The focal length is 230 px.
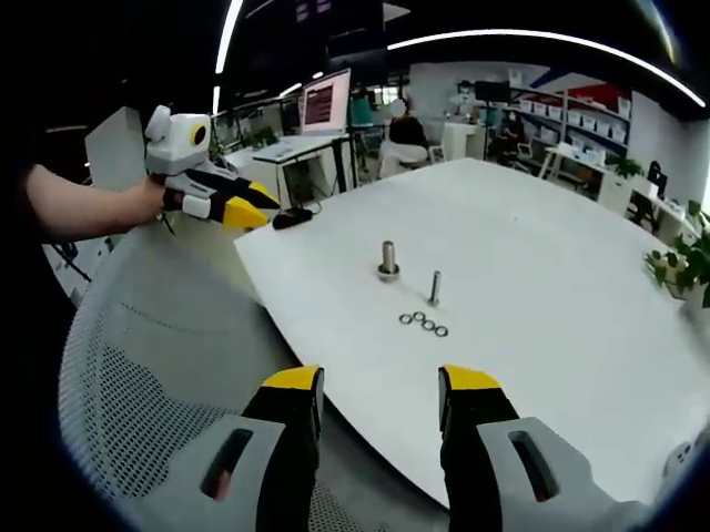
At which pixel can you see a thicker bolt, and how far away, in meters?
(387, 259), 0.364 meters

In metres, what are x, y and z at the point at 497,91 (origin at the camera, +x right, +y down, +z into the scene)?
(1.915, -2.636, 2.438)

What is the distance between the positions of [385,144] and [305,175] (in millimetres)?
938

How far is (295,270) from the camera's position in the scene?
1.397ft

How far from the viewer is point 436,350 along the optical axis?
27.1cm

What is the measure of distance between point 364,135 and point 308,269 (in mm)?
2788

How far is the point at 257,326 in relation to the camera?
332 millimetres

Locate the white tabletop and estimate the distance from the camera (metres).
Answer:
[555,255], 0.393 metres

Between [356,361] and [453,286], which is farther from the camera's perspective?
[453,286]

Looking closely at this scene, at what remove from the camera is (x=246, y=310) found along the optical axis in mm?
362

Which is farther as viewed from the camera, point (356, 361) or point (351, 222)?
point (351, 222)

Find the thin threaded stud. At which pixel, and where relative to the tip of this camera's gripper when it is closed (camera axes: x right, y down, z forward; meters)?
[435, 288], offset (0.077, -0.022, 0.189)

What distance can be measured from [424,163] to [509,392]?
2.440 m

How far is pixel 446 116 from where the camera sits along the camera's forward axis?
4360 millimetres

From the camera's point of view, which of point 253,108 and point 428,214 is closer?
point 428,214

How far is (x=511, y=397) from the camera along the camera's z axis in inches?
7.96

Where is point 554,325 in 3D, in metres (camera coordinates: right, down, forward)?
(0.276, 0.092, 0.266)

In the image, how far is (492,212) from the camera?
56.0 cm

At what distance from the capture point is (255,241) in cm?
53.6

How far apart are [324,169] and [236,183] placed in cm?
217.0
